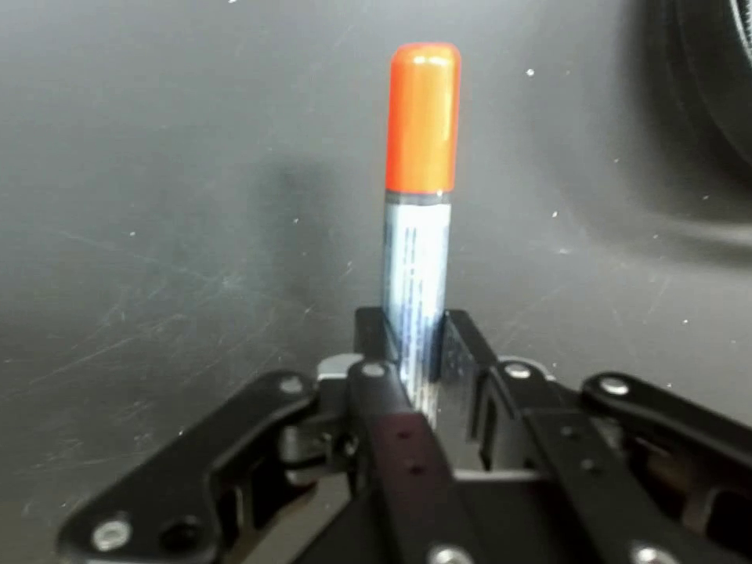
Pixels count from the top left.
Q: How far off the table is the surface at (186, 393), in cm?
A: 0.0 cm
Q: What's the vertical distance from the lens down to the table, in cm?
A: 23.4 cm
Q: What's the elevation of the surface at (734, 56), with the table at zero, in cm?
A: 3.7 cm
